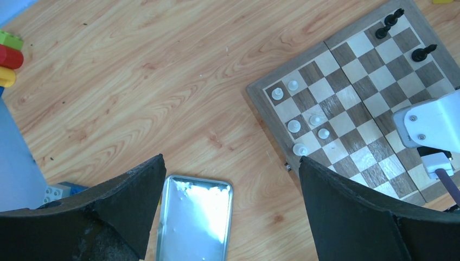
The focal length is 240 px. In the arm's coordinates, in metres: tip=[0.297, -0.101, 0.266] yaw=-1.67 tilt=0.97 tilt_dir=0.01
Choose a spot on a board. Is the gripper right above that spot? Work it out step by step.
Board: pixel (361, 80)
Going straight down, the gripper lands at: (254, 153)
Offset right in the picture: about 0.166 m
Offset up in the picture: about 0.114 m
Picture right, in the arm's axes = (cos(yaw), sin(yaw)) = (cos(-1.67), sin(-1.67)) = (-0.099, -0.995)
Picture up, in the arm's axes = (-sin(yaw), cos(yaw)) = (0.995, -0.099)
Move = offset right * picture right + offset up * picture up = 0.166 * (-0.099, -0.995) + 0.114 * (0.995, -0.099) = (0.097, -0.176) m
New position = tip + move = (0.297, -0.101) + (0.097, -0.176) = (0.394, -0.277) m
Distance to move = sqrt(0.097^2 + (-0.176)^2) = 0.201 m
Lined up (within 0.02 m)? 0.201 >= 0.02, so no
